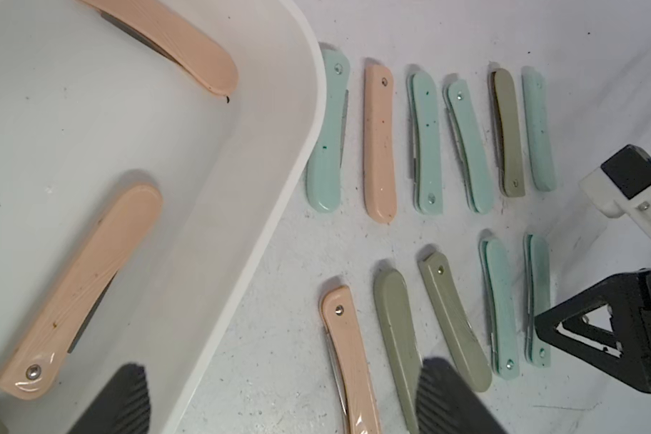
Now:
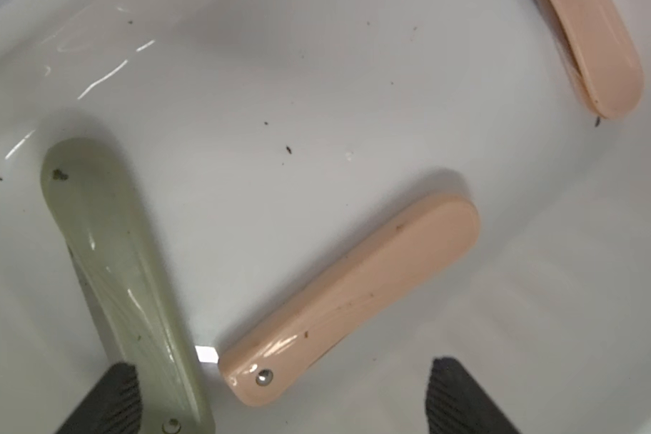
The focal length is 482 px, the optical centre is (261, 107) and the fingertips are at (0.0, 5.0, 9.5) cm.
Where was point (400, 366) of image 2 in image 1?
[145, 316]
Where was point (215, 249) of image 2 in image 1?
out of view
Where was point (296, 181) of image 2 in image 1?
[11, 222]
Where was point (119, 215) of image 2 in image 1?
out of view
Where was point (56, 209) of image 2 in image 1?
out of view
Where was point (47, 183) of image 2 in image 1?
out of view
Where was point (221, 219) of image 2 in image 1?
out of view
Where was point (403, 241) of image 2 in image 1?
[104, 229]
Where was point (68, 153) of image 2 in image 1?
out of view
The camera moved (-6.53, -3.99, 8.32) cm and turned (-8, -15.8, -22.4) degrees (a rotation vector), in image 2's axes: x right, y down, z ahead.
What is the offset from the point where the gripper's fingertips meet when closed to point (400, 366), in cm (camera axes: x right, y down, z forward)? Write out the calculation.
Match in image 1: (145, 316)
Lens distortion: small
With the camera's turn undone = (145, 316) rotated by (8, 15.8, 22.4) degrees = (227, 205)
Parallax in x = 227 - 400 = -173 px
Pixels from centre = 227 - 261 = -34 px
Depth = (focal length * move right - pixels from centre * move ahead) / parallax = (482 * (-6.53) - (-34) * 8.32) / (-173) = (-3147.46 - (-282.88)) / (-173) = -2864.58 / (-173) = 16.6 cm
Right of the camera: about 4.8 cm
Down from the camera: about 8.4 cm
From the fingertips = (right, down, depth) - fingertips = (4.8, 8.4, 16.6) - (0.0, 5.0, 9.5) = (4.8, 3.4, 7.1) cm
Would closing now pinch that exact spot? no
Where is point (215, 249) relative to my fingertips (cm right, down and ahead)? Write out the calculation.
Match in image 1: out of view, so can't triangulate
Depth: about 15.2 cm
Right of the camera: about -1.5 cm
Down from the camera: about 4.2 cm
From the fingertips = (right, down, depth) - fingertips = (-1.5, 4.2, 15.2) - (0.0, 5.0, 9.5) = (-1.5, -0.8, 5.7) cm
Would closing now pinch that exact spot? no
